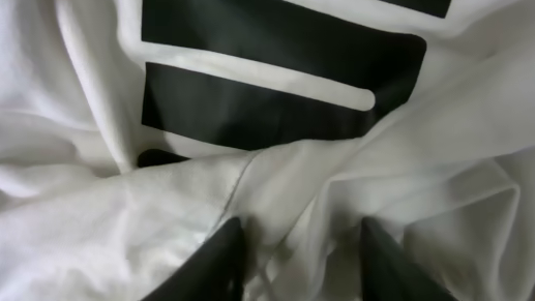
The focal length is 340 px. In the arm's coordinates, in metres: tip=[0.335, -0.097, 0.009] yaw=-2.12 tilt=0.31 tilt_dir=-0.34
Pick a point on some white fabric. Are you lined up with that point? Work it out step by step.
White fabric: pixel (488, 172)
Going straight down, the gripper lands at: (301, 234)
Offset right in the picture ~ 0.052 m
Offset up in the picture ~ 0.019 m
Picture right, in the arm's axes = (cos(yaw), sin(yaw)) = (cos(-2.12), sin(-2.12)) = (-0.522, -0.853)
Picture up, in the arm's axes = (-sin(yaw), cos(yaw)) = (0.853, -0.522)
Move = offset right * picture right + offset up * picture up = 0.052 * (-0.522, -0.853) + 0.019 * (0.853, -0.522) = (-0.011, -0.054) m
New position = tip + move = (0.335, -0.097) + (-0.011, -0.054) = (0.324, -0.151) m
Length of the move = sqrt((-0.011)**2 + (-0.054)**2) = 0.055 m
Lined up (within 0.02 m)? 0.055 >= 0.02, so no
